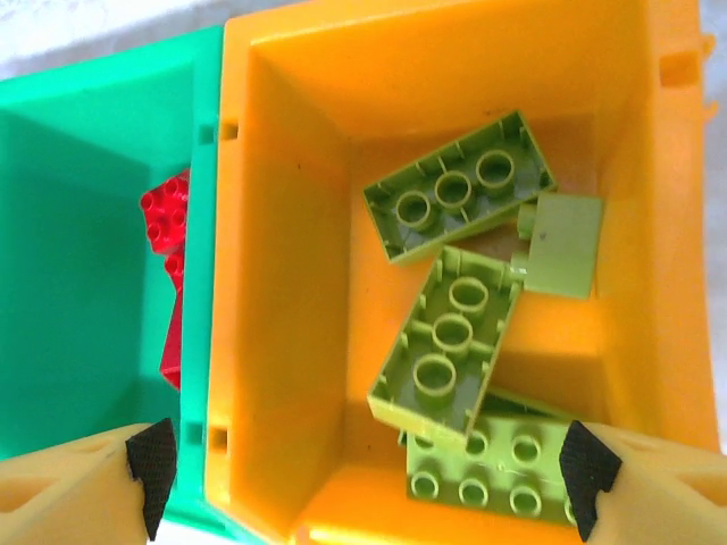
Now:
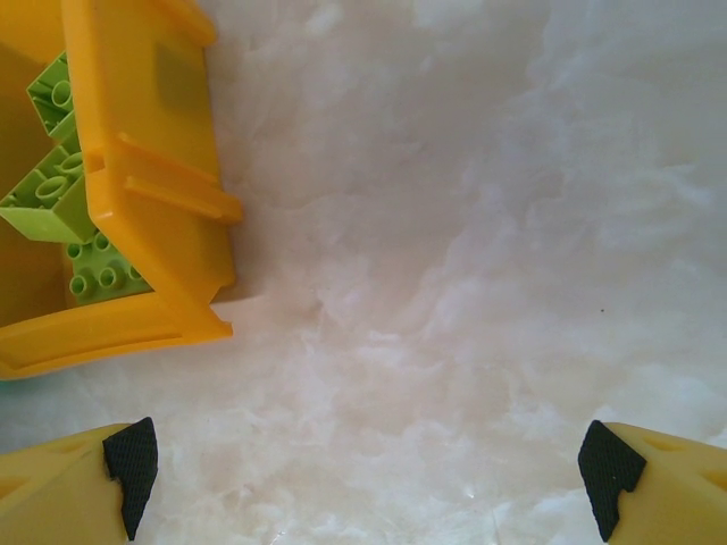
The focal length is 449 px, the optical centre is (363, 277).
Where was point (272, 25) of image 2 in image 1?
[722, 179]
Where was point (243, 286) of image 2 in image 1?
hidden
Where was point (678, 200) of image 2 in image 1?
out of view
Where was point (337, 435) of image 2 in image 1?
out of view
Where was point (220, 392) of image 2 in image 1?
out of view
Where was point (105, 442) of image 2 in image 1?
on the gripper
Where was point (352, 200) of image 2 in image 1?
out of view
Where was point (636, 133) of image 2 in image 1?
out of view
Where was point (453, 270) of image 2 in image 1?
out of view
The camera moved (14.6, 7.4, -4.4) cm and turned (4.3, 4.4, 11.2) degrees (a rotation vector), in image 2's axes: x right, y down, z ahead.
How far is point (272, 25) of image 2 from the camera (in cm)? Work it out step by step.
Same point in image 1: (722, 179)
Lens distortion: small
With the camera's turn undone = (722, 179) rotated by (-4.3, -4.4, -11.2) degrees = (643, 158)
Disparity in x = 643 - 272 = 371 px
Pixels from centre = 643 - 363 = 280 px
Depth = (focal length * move right - pixels from centre * move ahead) / disparity = (449 * 14.6 - 280 * (-4.4)) / 371 = (6555.4 - (-1232)) / 371 = 7787.4 / 371 = 21.0 cm
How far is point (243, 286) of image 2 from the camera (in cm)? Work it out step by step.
Same point in image 1: hidden, so can't triangulate
Estimated depth ≈ 20.3 cm
